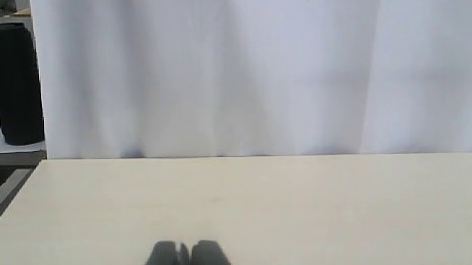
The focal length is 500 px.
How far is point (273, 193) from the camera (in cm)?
59.3
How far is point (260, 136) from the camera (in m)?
0.670
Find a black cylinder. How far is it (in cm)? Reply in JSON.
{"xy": [11, 60], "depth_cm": 67.4}
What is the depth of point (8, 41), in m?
0.663
